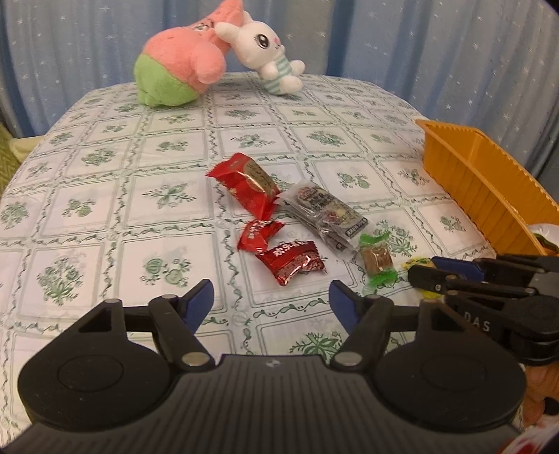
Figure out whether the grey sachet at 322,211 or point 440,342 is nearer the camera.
Checking point 440,342 against the grey sachet at 322,211, the one with less depth is point 440,342.
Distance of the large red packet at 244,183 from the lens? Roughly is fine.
The camera is separated from the large red packet at 244,183 by 21 centimeters.
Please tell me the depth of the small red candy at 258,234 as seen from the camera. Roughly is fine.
The small red candy at 258,234 has a depth from the camera of 20 centimeters.
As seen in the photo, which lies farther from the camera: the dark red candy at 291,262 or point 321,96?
From the camera's viewpoint, the farther of the dark red candy at 291,262 and point 321,96 is point 321,96.
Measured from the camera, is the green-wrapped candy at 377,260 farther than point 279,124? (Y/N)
N
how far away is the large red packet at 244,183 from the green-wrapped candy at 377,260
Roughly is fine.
The direct distance between the green-wrapped candy at 377,260 and the large red packet at 244,183 works out to 12 centimeters.
